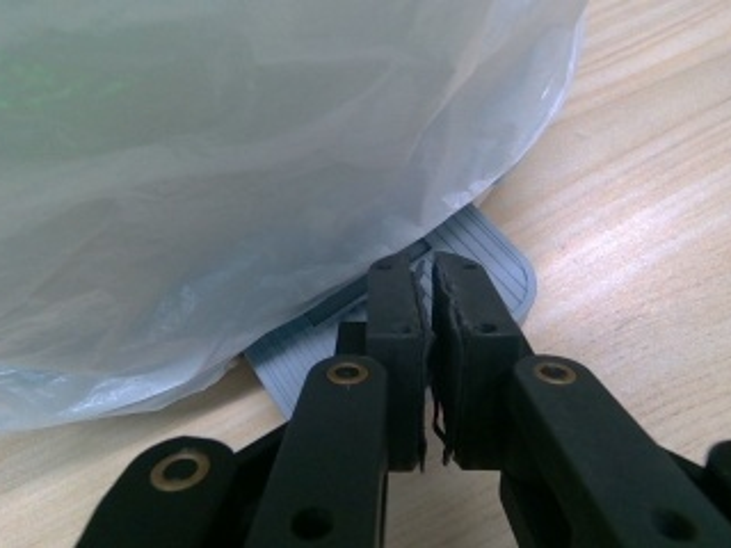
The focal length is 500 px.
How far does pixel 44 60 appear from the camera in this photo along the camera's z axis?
0.041 m

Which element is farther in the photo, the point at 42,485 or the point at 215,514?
the point at 42,485

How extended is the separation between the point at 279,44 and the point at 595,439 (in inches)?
2.04

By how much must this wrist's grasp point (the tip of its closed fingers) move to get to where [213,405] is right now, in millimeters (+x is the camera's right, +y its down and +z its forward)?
(-52, 26, 14)

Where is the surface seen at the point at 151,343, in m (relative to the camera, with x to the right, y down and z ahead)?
(-0.038, 0.013, 0.090)

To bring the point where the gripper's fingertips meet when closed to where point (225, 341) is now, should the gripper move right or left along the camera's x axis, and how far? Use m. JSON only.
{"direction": "left", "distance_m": 0.040}

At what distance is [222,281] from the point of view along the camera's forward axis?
0.289 feet

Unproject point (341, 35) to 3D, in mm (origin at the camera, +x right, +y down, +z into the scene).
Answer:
(-2, -24, 50)

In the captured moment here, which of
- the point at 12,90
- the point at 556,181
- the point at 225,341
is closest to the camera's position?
the point at 12,90

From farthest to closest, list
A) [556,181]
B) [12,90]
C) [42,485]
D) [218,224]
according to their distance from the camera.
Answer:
[556,181]
[42,485]
[218,224]
[12,90]

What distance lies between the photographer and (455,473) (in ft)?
0.350

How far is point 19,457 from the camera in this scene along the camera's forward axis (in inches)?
5.10

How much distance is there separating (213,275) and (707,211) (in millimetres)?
129

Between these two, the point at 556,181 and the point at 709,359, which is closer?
the point at 709,359

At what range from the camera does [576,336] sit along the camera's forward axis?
0.119 meters

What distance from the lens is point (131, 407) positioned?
0.098 m

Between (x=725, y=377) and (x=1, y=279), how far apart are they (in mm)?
134

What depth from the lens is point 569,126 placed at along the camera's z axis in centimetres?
16.1

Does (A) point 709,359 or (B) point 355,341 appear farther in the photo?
(A) point 709,359

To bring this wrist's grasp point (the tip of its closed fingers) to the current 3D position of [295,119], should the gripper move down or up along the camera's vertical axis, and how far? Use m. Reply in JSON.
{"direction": "up", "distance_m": 0.025}

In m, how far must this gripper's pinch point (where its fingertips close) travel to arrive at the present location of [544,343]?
0.032

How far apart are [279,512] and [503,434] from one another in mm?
39

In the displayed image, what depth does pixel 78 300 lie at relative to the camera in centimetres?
7.3

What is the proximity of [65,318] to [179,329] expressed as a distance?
2.0 centimetres

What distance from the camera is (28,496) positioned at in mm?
123

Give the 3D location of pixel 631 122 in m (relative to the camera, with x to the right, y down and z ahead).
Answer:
(0.086, -0.049, 0.157)
